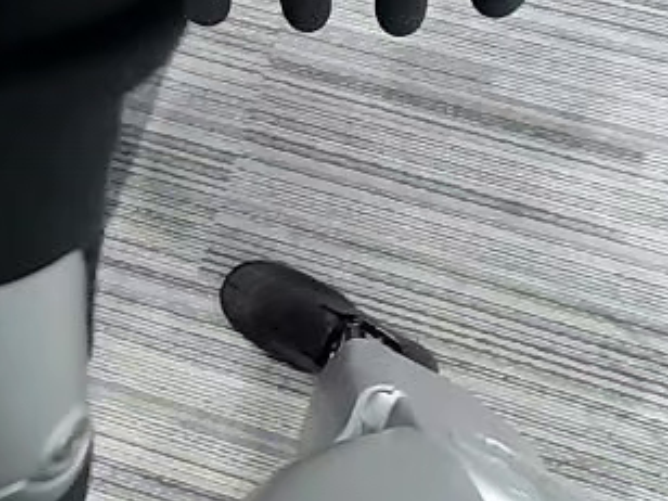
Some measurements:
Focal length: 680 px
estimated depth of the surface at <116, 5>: 6.3 cm
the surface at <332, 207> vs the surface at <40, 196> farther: The surface at <332, 207>
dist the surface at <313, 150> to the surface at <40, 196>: 53.6 cm
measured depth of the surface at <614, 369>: 56.3 cm
